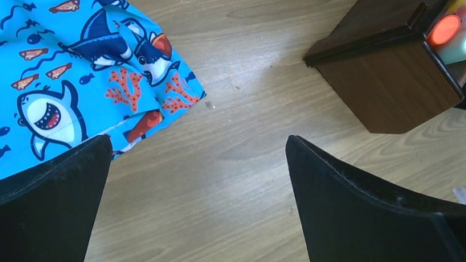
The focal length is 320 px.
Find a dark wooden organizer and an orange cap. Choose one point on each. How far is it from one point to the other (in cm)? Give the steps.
Dark wooden organizer: pixel (378, 59), depth ≈ 30.0 cm
Orange cap: pixel (445, 29), depth ≈ 25.1 cm
Gap across the image ≈ 3.4 cm
Depth gap = 30.0 - 25.1 = 4.9 cm
Total distance = √(gap across the image² + depth gap²) = √(3.4² + 4.9²) = 6.0 cm
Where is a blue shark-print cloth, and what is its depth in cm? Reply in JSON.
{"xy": [59, 63], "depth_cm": 28.9}
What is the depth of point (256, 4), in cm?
36.5
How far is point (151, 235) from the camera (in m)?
0.306
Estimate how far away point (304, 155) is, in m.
0.124
